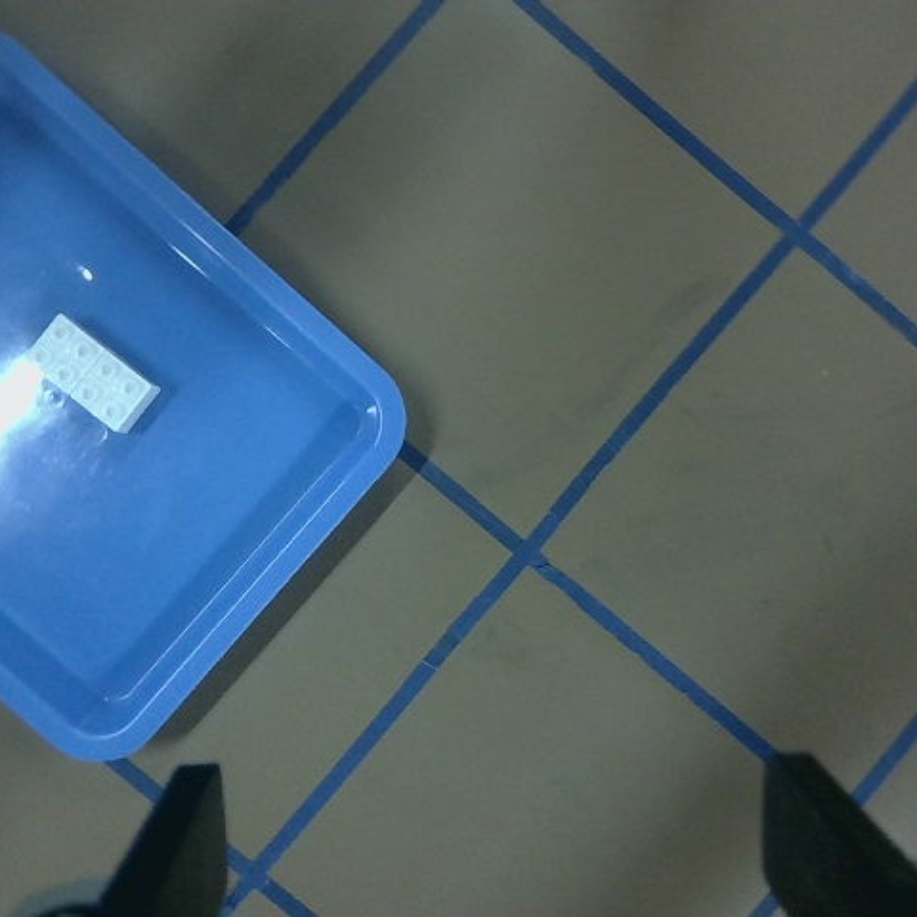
The estimate for the length of the white block at (102, 383) is 0.067 m.
The physical width of the white block at (102, 383) comes out to 0.032 m.
